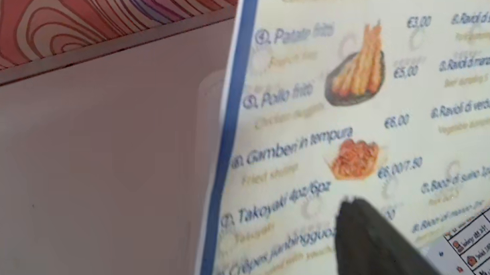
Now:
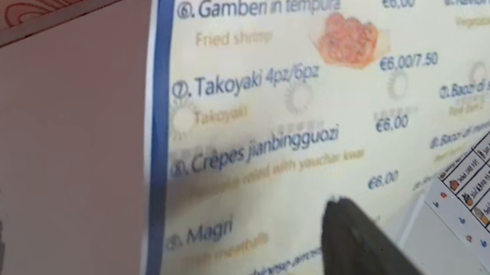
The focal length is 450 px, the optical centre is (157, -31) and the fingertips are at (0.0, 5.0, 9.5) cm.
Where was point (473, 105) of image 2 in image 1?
[449, 195]
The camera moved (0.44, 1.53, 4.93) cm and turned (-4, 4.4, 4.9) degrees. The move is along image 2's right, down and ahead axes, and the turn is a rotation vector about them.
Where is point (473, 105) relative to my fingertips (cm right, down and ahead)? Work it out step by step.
In image 1: (449, 195)
Lens distortion: small
With the camera's turn undone = (449, 195) rotated by (4, -4.4, -4.9) degrees = (410, 126)
Disparity in x = 410 - 473 = -63 px
Pixels from centre = 410 - 157 = 253 px
Depth = (focal length * move right - pixels from centre * move ahead) / disparity = (450 * 0.44 - 253 * 4.93) / (-63) = (198 - 1247.29) / (-63) = -1049.29 / (-63) = 16.7 cm
Right of the camera ≈ 11.8 cm
Down from the camera ≈ 4.8 cm
From the fingertips = (right, down, depth) - fingertips = (11.8, 4.8, 16.7) - (0.0, 5.0, 9.5) = (11.8, -0.2, 7.2) cm
Between the fingers? no
